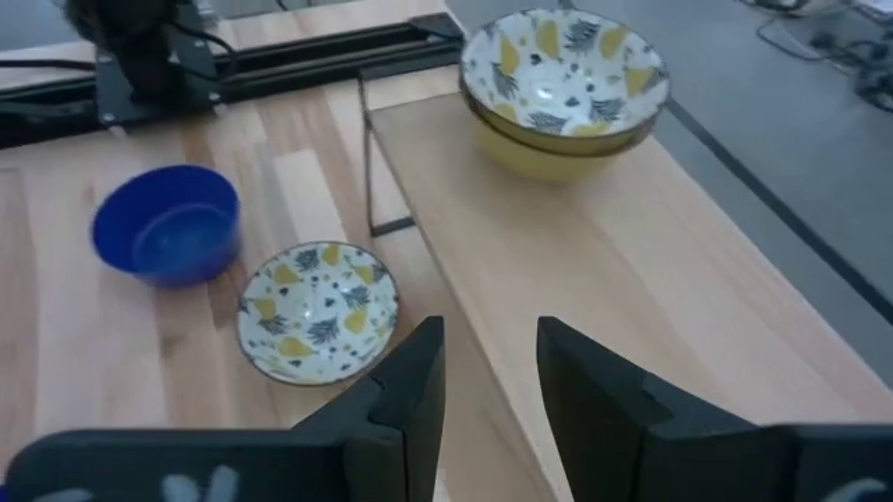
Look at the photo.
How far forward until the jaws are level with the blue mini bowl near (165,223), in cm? 31.7
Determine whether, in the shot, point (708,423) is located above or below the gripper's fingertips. below
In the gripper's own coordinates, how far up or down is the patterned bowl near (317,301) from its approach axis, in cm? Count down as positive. 11.9
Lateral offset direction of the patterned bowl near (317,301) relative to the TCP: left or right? left
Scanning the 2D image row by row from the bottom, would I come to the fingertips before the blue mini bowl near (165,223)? yes
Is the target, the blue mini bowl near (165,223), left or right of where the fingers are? left
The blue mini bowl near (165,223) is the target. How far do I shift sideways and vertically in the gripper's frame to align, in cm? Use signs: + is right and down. -28.3, 6.9
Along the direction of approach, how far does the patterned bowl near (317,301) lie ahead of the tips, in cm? 25.3
